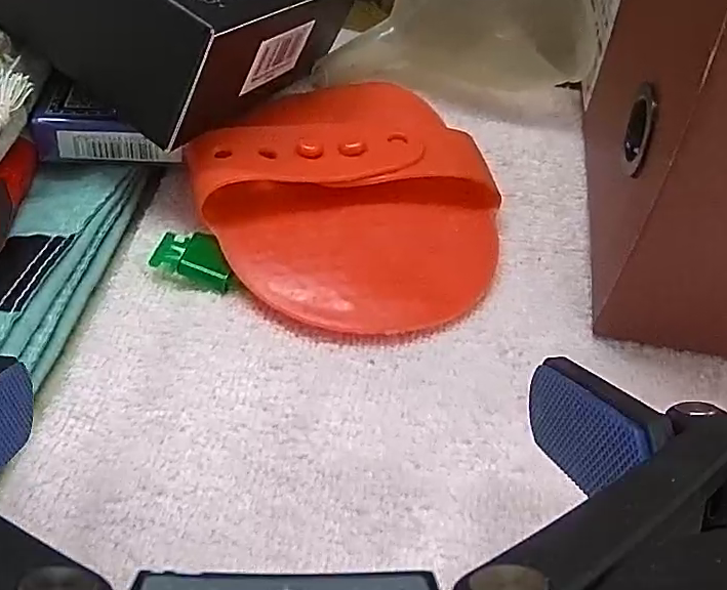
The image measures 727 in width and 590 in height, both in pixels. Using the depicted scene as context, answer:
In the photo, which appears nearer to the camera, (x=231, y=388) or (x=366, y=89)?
(x=231, y=388)

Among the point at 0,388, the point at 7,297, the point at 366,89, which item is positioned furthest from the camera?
the point at 366,89

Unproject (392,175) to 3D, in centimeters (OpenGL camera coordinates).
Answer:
(0.9, 3.6, -23.3)

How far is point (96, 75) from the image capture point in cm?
21.8

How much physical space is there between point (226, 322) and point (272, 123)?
7.7 centimetres

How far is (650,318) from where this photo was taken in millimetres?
206

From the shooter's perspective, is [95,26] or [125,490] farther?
[95,26]

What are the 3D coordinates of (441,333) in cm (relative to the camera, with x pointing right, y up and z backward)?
(2.2, -1.1, -21.5)

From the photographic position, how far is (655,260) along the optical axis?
19.1 cm

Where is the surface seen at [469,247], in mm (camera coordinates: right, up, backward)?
(32, 14, -232)

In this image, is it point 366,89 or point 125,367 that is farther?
point 366,89

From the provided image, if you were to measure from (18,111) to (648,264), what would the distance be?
19.3cm

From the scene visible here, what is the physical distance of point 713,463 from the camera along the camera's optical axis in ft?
0.273

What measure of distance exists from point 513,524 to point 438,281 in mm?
76

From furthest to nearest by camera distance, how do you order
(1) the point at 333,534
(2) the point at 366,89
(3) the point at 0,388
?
1. (2) the point at 366,89
2. (1) the point at 333,534
3. (3) the point at 0,388

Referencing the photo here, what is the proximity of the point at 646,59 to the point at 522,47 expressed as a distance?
0.072m

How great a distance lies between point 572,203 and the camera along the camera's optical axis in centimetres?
25.9

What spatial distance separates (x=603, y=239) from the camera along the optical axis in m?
0.224

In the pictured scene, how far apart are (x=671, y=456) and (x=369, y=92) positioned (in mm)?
209

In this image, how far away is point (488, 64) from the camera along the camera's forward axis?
0.903 ft

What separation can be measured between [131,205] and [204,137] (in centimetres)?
3.2

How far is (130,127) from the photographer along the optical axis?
233 millimetres

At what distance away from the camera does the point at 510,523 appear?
0.575 feet
